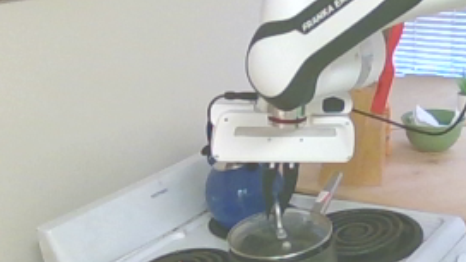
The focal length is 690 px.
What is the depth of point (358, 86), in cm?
82.5
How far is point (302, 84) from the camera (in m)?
0.743
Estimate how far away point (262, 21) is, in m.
0.864
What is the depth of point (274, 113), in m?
0.902
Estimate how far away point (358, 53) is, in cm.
79.0
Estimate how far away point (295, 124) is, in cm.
92.3
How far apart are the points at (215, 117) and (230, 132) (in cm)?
3.0
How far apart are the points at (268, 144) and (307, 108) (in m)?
0.080
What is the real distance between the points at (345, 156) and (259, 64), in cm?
25.4
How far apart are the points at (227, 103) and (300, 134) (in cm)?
10.9
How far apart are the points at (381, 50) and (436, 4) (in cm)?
16.5
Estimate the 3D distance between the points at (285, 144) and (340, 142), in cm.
7.7
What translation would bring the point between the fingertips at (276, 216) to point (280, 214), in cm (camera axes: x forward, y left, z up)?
-1.3, -0.5, 0.3
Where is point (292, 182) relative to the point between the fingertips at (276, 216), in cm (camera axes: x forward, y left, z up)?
-3.8, -2.2, 4.9
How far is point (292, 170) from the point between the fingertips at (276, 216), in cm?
8.4
